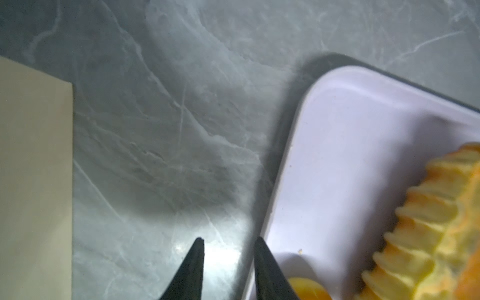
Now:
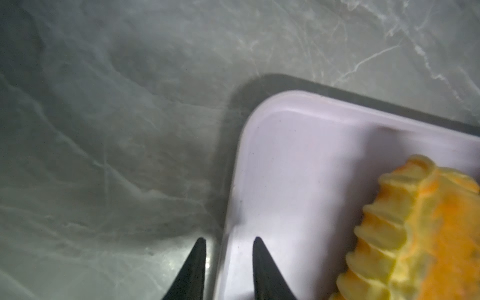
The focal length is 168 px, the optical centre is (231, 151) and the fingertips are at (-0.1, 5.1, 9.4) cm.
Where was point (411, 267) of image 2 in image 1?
[459, 242]
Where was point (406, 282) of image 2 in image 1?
[452, 255]
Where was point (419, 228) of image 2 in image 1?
[471, 206]
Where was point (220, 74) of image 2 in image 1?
[289, 39]
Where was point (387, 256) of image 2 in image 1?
[434, 229]
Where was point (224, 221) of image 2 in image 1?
[276, 176]
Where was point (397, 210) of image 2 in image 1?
[448, 189]
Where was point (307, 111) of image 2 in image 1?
[362, 91]
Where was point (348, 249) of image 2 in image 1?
[386, 229]
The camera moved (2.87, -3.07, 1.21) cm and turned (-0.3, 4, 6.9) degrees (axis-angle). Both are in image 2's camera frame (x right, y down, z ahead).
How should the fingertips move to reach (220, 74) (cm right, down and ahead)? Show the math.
Same point in image 1: (289, 39)
Lens distortion: small
With the camera's turn undone = (289, 39) rotated by (0.3, -4, -6.9) degrees = (263, 34)
Parallax in x = 263 - 220 = 43 px
Pixels from centre = 263 - 231 = 32 px
Depth = (focal length × move right - pixels from centre × move ahead) / parallax = (168 × 2.87 - 32 × 1.21) / 43 = (482.16 - 38.72) / 43 = 443.44 / 43 = 10.3 cm
Right of the camera ≈ -0.6 cm
Down from the camera ≈ -4.4 cm
Offset = (right, down, depth) - fingertips = (-0.6, -4.4, 10.3) - (-0.1, 5.1, 9.4) = (-0.5, -9.5, 0.9) cm
If I closed now, would that point be between the fingertips? no
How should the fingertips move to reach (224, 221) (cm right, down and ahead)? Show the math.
Same point in image 1: (276, 176)
Lens distortion: small
With the camera's turn undone = (276, 176) rotated by (0.3, -4, -6.9) degrees = (266, 170)
Parallax in y = 170 - 221 = -51 px
Pixels from centre = 170 - 151 = 19 px
Depth = (focal length × move down - pixels from centre × move ahead) / parallax = (168 × (-3.07) - 19 × 1.21) / (-51) = (-515.76 - 22.99) / (-51) = -538.75 / (-51) = 10.6 cm
Right of the camera ≈ -0.4 cm
Down from the camera ≈ 4.1 cm
Offset = (right, down, depth) - fingertips = (-0.4, 4.1, 10.6) - (-0.1, 5.1, 9.4) = (-0.3, -1.0, 1.2) cm
If I closed now, would that point be between the fingertips? maybe
